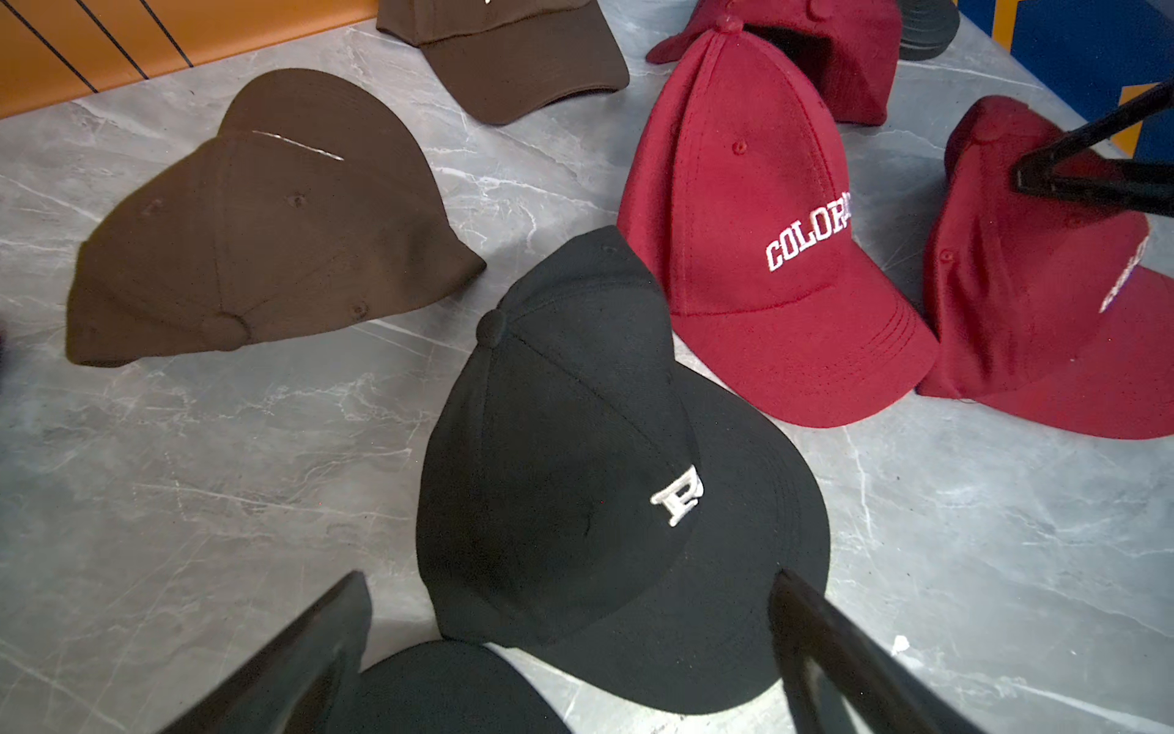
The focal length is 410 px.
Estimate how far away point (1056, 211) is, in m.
0.238
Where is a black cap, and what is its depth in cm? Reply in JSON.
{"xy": [621, 503], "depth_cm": 16.7}
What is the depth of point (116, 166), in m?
0.298
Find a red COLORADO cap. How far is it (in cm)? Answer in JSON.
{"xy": [792, 317], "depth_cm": 25.7}
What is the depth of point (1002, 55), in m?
0.424
